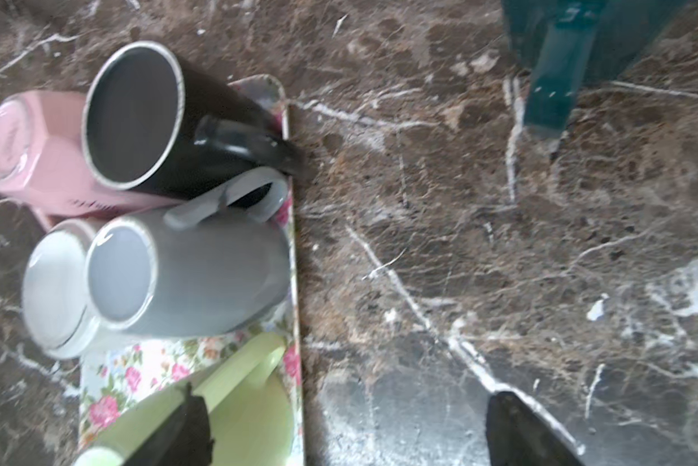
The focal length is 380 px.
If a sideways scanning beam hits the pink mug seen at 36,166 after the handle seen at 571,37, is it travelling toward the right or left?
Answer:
left
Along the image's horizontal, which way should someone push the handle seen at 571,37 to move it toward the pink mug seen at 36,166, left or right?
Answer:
left
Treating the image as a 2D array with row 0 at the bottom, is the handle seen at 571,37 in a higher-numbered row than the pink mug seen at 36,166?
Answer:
yes
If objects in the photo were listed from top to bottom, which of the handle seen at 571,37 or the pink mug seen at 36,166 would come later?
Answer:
the pink mug
